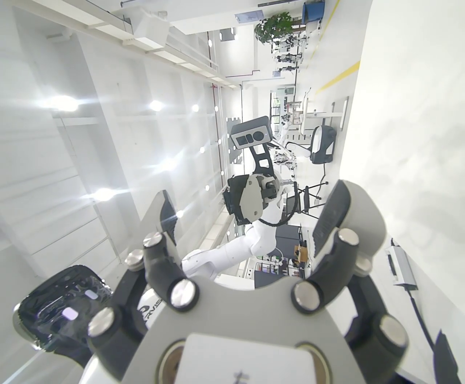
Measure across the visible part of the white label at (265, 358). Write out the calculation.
Real size ≈ 3.9 cm
Opposite edges: (181, 358), (312, 358)
Size in pixels = 312 − 181 = 131 px
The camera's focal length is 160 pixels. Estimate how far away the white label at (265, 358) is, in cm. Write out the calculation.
Distance from the camera = focal length × real size ÷ size in pixels = 160 × 3.9 ÷ 131 = 4.8 cm
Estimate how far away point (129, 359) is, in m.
0.058
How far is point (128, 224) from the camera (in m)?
4.189
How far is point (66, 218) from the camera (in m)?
2.886
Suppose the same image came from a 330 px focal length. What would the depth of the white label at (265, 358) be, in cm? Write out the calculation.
Distance from the camera = focal length × real size ÷ size in pixels = 330 × 3.9 ÷ 131 = 9.8 cm
